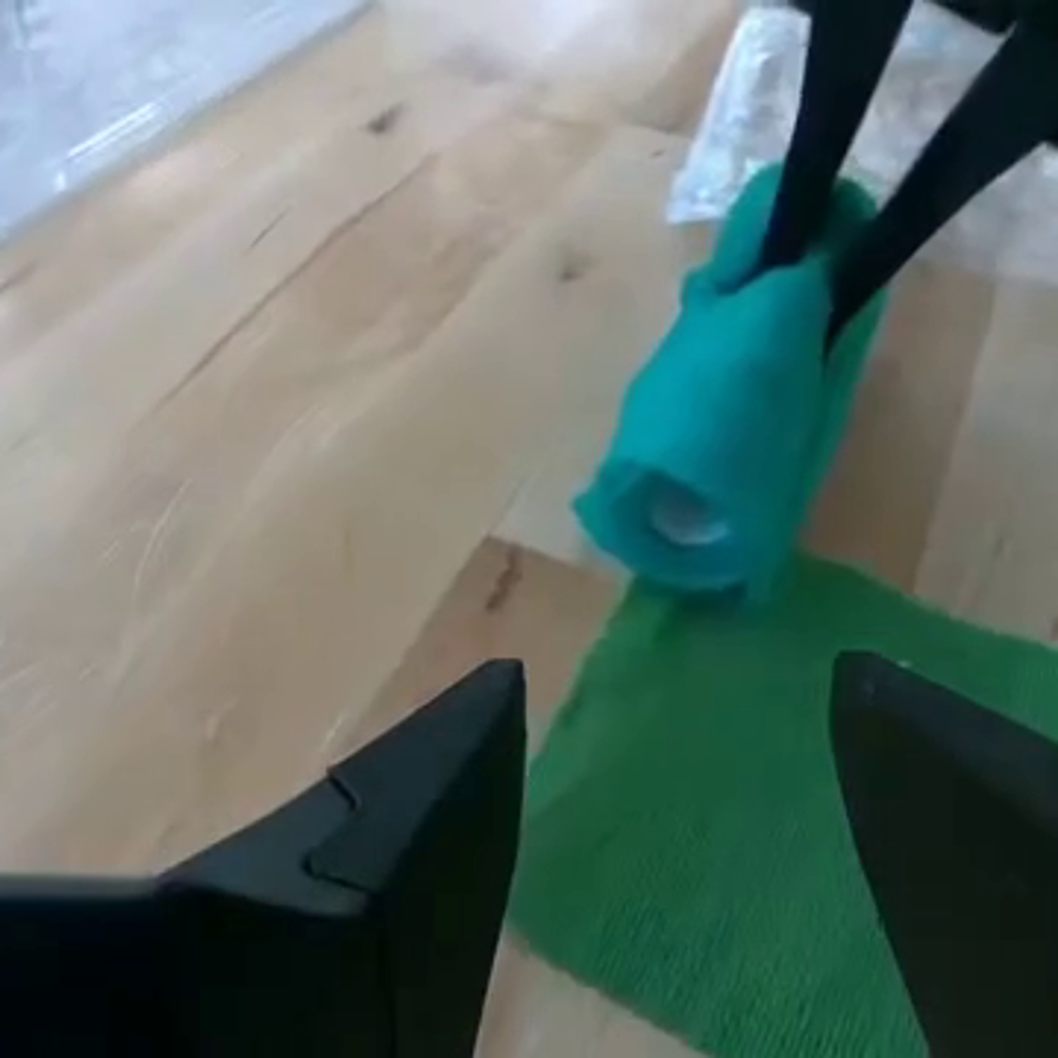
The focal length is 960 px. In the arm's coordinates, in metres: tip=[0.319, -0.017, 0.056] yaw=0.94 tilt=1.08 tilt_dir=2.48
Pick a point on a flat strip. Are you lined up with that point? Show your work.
Flat strip: pixel (812, 824)
Spot straight below the gripper: (618, 911)
Error right in the image ~ 0.034 m
Error up in the image ~ 0.016 m
Image right, in the arm's axes = (cos(yaw), sin(yaw)) = (cos(0.94), sin(0.94)) = (0.590, 0.808)
Image up, in the arm's axes = (-sin(yaw), cos(yaw)) = (-0.808, 0.590)
Move = error right * image right + error up * image up = 0.034 * (0.590, 0.808) + 0.016 * (-0.808, 0.590) = (0.007, 0.037) m
Target = tip + move = (0.319, -0.017) + (0.007, 0.037) = (0.326, 0.020) m
Distance to move = sqrt(0.007**2 + 0.037**2) = 0.038 m
Lined up (within 0.02 m)? 0.038 >= 0.02, so no
